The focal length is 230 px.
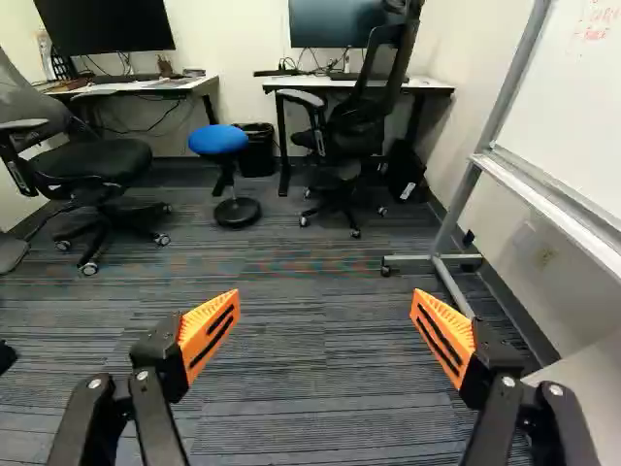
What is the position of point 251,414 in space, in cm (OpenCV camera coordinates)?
(-24.0, 61.1, 81.7)

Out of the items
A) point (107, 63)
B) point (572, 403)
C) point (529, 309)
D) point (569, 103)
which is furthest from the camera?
point (107, 63)

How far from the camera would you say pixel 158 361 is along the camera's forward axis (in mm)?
107

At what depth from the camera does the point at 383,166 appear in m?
2.22

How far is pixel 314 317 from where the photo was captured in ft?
3.62

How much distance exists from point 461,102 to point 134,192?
2533 mm

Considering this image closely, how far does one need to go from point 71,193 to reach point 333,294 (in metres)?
1.39

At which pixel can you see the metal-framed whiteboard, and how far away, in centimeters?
(572, 126), 56.3 centimeters

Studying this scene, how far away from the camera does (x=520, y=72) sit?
698 millimetres

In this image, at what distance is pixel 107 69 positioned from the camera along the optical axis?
68.83 inches

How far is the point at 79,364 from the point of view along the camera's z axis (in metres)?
0.92

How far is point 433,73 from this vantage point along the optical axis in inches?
69.99

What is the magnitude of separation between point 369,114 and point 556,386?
4.227 ft

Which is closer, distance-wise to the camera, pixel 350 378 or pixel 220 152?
pixel 350 378

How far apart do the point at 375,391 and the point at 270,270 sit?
784 millimetres

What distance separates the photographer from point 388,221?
168.4cm

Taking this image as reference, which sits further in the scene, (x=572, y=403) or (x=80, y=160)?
(x=80, y=160)

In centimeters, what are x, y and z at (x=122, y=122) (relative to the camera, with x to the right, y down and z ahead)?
(-175.2, -107.5, 203.0)
